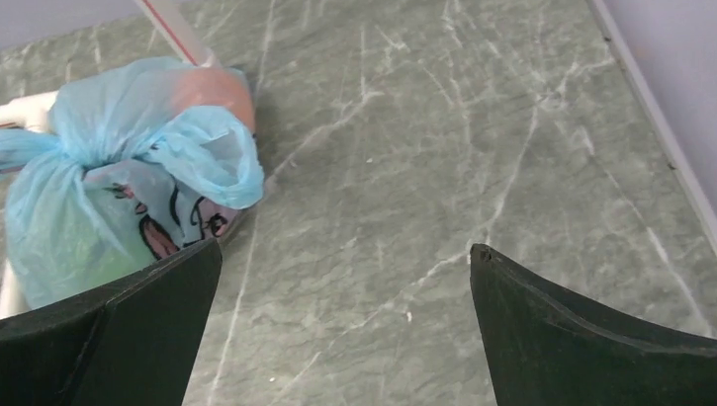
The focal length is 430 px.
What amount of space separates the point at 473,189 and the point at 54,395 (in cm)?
37.0

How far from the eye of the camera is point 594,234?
375 millimetres

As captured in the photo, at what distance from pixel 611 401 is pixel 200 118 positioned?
302 mm

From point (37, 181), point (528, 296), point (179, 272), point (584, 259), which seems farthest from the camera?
point (584, 259)

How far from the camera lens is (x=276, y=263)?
1.317 feet

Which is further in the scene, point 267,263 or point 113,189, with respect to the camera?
point 267,263

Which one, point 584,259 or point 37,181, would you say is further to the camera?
point 584,259

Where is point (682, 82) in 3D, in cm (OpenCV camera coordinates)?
(31.2, -11.6, 40.7)

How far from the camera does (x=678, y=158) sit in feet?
1.28

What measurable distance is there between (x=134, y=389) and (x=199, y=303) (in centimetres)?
3.9

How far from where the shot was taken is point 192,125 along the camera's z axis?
12.28 inches

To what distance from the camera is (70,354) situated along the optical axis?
74 millimetres

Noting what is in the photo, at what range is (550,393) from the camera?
87 millimetres

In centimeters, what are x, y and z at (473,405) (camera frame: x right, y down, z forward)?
(9.1, 16.2, 34.2)

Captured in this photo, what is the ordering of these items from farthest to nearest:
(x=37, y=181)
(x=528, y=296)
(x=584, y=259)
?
1. (x=584, y=259)
2. (x=37, y=181)
3. (x=528, y=296)

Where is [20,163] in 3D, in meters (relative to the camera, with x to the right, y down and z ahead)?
(-0.271, -0.032, 0.339)

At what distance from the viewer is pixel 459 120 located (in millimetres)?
429

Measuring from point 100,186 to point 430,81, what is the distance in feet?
1.05

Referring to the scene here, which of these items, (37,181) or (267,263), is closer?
(37,181)

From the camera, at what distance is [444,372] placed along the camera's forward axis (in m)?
0.35

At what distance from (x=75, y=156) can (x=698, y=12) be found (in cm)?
54.4

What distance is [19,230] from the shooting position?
1.062 feet

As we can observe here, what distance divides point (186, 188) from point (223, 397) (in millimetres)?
182
